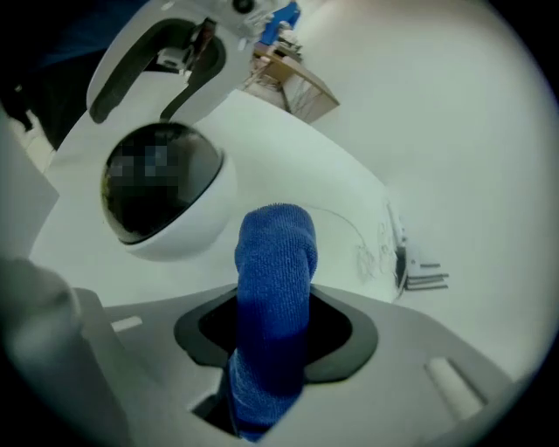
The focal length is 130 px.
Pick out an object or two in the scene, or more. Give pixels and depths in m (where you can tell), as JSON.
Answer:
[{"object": "cloth", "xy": [272, 289], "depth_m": 0.074}, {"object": "dome", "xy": [162, 184]}]

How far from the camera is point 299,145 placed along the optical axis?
0.855ft

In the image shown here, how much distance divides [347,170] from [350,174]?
0.019 metres

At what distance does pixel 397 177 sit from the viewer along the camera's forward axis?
0.611m

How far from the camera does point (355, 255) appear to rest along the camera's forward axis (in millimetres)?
276

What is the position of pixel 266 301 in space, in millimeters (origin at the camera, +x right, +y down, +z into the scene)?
(-7, 49, 71)

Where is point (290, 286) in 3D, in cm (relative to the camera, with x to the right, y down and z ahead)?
(0.8, 4.1, 7.6)

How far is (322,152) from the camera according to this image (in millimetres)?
310

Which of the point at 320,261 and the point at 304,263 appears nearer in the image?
the point at 304,263

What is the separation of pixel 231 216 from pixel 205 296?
0.096 meters

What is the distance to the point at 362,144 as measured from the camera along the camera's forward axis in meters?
0.765

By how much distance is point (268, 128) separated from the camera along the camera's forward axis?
224 mm

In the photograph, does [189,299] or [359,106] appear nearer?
[189,299]

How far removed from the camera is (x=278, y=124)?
0.800 ft

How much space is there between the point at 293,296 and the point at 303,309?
0.012m

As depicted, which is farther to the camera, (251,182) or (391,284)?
(391,284)

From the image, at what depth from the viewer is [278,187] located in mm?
202

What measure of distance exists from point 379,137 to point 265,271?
3.464 feet
